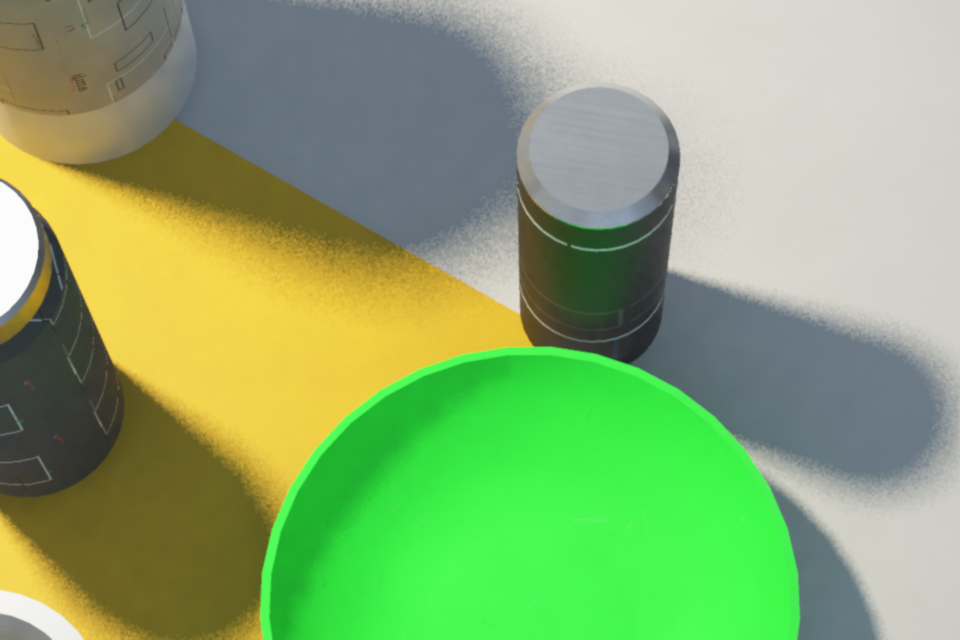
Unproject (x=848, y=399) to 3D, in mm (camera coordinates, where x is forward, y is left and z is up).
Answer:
(870, -136, -29)

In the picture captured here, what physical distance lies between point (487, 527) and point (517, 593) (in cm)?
2.7

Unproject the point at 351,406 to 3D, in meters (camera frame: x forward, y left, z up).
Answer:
(0.872, 0.047, -0.032)

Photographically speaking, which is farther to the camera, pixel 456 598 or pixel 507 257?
pixel 507 257

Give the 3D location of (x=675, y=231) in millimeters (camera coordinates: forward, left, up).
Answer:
(899, -74, 34)

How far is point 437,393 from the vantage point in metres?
0.84

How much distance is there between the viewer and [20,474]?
2.731 feet

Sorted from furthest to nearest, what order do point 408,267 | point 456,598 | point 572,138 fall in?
1. point 408,267
2. point 456,598
3. point 572,138

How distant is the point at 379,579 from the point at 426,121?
189mm

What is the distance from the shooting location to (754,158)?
2.986 ft

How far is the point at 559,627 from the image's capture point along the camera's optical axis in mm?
833

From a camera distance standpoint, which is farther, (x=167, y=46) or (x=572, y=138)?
(x=167, y=46)

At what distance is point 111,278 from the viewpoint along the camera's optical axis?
895 millimetres

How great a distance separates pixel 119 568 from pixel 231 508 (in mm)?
45

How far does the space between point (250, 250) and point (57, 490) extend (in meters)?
0.12

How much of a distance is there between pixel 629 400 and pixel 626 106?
120 millimetres

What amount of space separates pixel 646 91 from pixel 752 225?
70 millimetres

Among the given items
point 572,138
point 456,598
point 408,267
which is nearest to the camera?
point 572,138

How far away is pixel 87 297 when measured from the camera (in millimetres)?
892

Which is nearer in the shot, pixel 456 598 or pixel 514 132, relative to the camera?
pixel 456 598

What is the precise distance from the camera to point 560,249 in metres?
0.78

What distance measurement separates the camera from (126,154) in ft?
3.00

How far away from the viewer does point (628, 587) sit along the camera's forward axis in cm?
83.8
